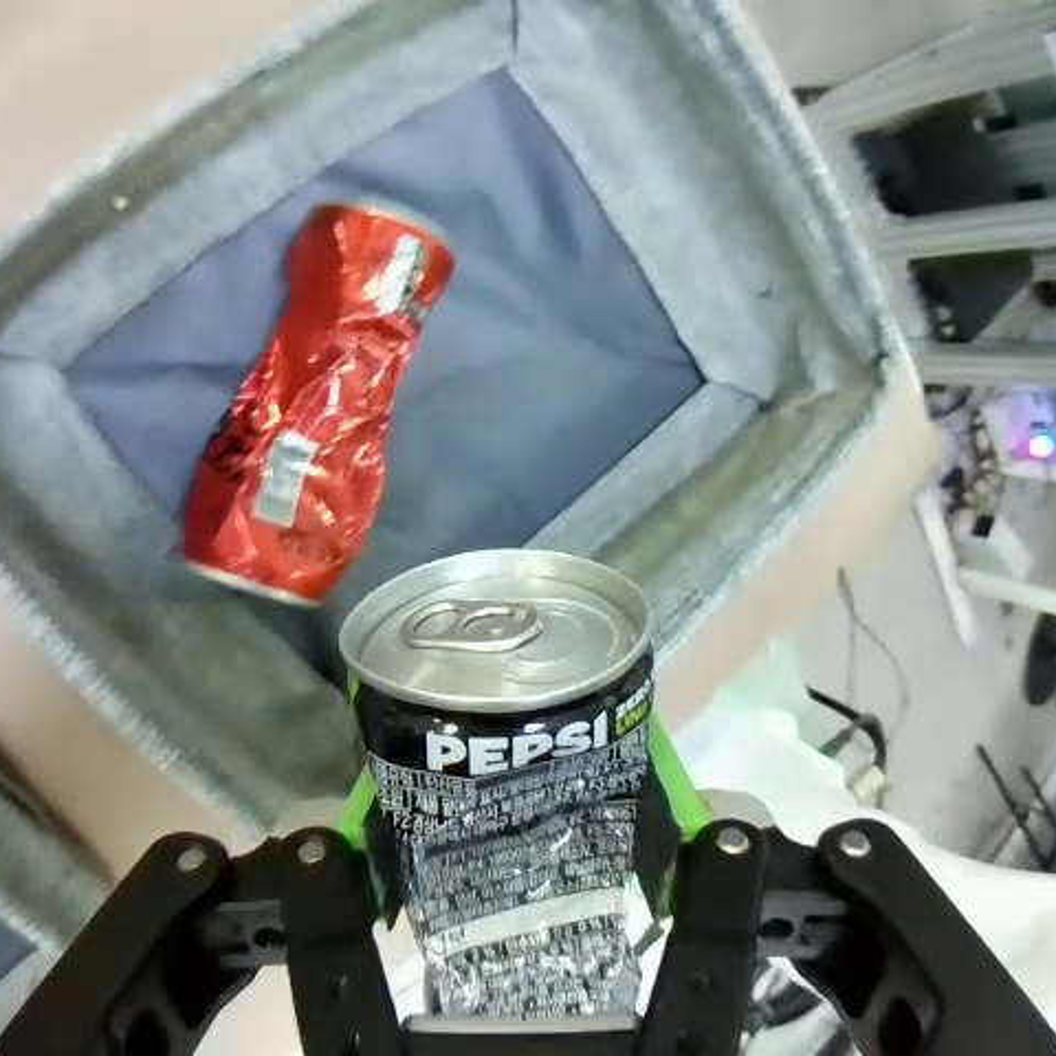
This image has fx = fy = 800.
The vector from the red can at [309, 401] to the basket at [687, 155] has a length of 18.8 cm.
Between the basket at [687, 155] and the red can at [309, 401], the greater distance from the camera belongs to the basket.
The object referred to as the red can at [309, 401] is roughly 12.0 cm long.
